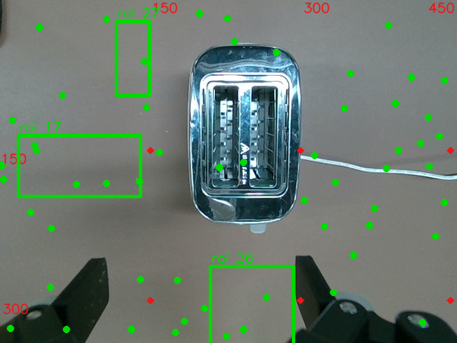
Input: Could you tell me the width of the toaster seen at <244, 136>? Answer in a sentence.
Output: The span of the toaster seen at <244, 136> from edge to edge is 0.155 m.
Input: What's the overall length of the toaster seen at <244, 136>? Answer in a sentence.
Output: At its longest, the toaster seen at <244, 136> measures roughly 0.247 m.
